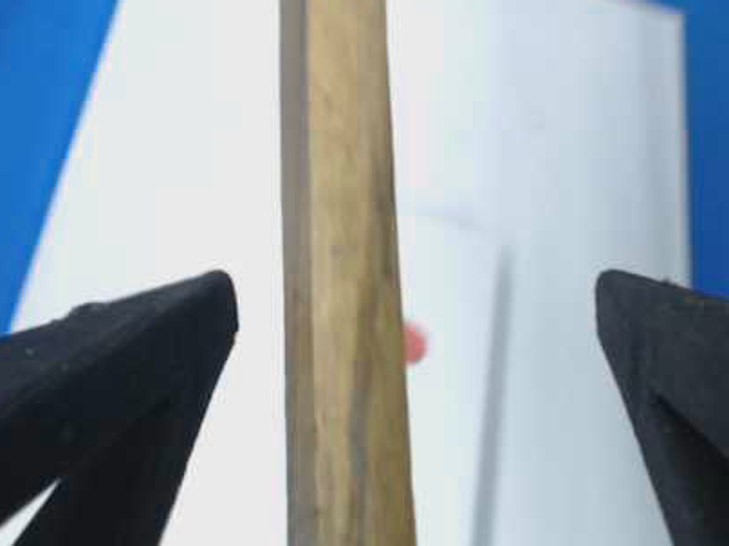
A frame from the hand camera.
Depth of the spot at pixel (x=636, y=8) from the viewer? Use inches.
about 20.3 in
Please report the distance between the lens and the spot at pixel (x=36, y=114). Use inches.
about 16.0 in
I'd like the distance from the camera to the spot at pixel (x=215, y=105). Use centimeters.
about 42.5 cm
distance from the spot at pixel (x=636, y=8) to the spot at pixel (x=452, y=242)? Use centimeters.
about 18.0 cm
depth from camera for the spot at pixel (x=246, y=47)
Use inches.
about 17.4 in
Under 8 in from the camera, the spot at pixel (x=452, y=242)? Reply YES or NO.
NO
